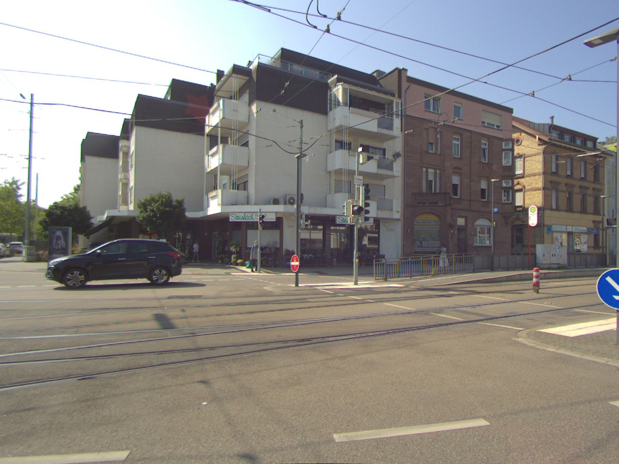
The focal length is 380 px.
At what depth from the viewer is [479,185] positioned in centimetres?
3473

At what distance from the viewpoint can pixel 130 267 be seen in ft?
45.7

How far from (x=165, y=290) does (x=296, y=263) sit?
14.4 feet

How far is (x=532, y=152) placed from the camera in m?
40.4

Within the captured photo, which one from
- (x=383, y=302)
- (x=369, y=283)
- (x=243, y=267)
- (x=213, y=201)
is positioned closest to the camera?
(x=383, y=302)

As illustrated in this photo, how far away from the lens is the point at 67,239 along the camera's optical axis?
21774 millimetres

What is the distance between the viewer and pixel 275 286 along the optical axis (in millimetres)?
13107

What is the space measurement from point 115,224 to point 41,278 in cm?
2755

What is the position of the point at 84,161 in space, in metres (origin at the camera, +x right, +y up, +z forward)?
(-23.17, 7.00, 40.43)

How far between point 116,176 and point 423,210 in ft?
106

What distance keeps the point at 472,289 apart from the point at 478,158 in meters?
25.1

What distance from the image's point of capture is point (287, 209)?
22971mm

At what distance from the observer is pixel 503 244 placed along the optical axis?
36077 mm

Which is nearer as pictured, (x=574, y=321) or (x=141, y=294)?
(x=574, y=321)

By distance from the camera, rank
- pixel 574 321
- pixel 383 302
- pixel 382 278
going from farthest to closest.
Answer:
pixel 382 278, pixel 383 302, pixel 574 321

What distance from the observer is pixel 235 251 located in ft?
86.8

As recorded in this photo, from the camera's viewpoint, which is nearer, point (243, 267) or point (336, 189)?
point (243, 267)

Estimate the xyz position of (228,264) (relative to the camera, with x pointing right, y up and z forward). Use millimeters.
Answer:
(-5029, -1979, 24016)

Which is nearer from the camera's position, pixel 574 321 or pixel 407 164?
pixel 574 321

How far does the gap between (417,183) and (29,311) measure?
27283 mm

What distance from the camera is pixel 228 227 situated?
91.7 ft

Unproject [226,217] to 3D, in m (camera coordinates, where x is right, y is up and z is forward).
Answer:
(-6.05, 1.02, 28.16)

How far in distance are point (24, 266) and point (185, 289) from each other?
1598 cm
